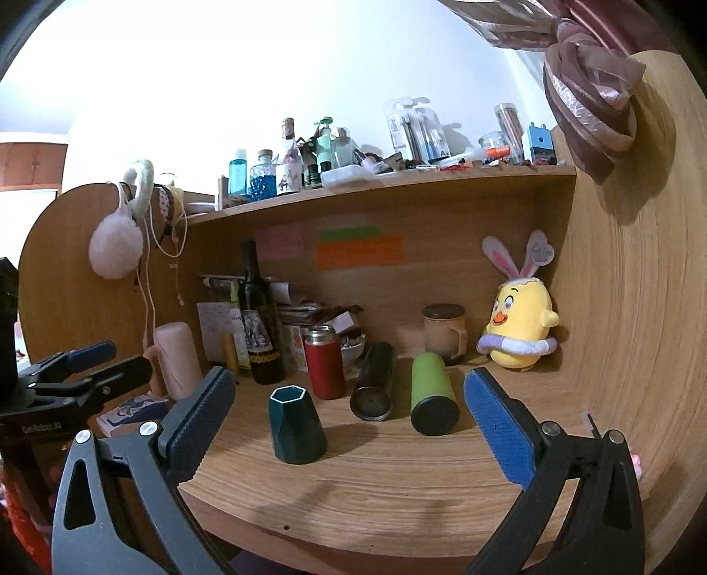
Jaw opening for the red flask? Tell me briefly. 0.061 metres, roughly.
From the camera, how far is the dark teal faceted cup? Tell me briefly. 0.295 metres, roughly.
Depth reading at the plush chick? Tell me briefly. About 0.416 metres.
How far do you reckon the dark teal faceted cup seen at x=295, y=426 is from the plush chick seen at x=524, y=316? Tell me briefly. ~0.416 metres
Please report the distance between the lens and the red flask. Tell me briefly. 0.446 metres from the camera.
